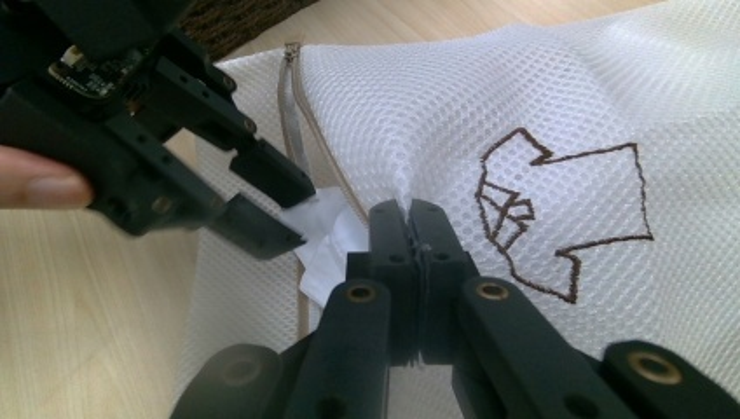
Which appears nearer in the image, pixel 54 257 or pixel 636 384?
pixel 636 384

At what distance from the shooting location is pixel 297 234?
0.18 metres

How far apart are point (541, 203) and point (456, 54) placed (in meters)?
0.09

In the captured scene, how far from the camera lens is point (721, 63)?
20.4 cm

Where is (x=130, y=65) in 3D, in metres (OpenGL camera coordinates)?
(-0.082, 0.050, -0.129)

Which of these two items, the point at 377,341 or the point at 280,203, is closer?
the point at 377,341

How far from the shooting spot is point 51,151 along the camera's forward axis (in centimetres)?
11.5

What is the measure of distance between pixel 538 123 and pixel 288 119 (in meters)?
0.13

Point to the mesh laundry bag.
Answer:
[559, 112]

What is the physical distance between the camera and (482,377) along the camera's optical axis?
6.8cm

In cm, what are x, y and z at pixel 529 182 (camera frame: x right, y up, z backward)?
(6.9, 1.2, -16.3)

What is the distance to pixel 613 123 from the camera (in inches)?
6.95

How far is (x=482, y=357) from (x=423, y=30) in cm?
27.5

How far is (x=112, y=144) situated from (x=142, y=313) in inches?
5.84

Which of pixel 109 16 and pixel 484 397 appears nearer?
pixel 484 397

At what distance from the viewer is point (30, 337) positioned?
23.8 centimetres

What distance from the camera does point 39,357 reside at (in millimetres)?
232

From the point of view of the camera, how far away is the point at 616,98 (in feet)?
0.62
